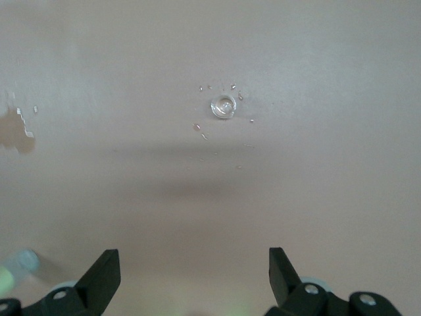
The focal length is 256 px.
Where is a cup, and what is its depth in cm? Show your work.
Position in the image: (224, 106)
Edge pixels: (210, 107), (235, 107)
Apparent size = 235 - 210 = 25 px
Physical size ≈ 5.7 cm
Distance from the camera = focal length · physical size / apparent size = 256 · 5.7 / 25 = 58.4 cm
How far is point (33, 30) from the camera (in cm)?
61.3
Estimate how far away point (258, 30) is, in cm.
54.4
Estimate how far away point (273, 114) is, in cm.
57.2
